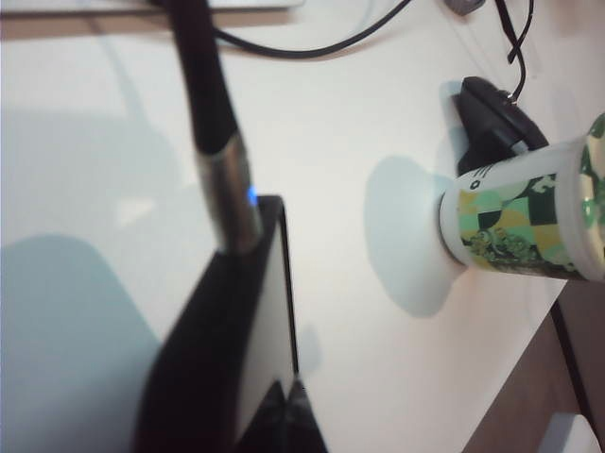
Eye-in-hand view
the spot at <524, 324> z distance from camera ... 34 centimeters.
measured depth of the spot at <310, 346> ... 19 centimeters.
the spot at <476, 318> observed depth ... 29 centimeters.
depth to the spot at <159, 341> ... 14 centimeters.
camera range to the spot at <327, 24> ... 23 centimeters.
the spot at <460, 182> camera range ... 26 centimeters.
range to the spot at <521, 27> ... 43 centimeters.
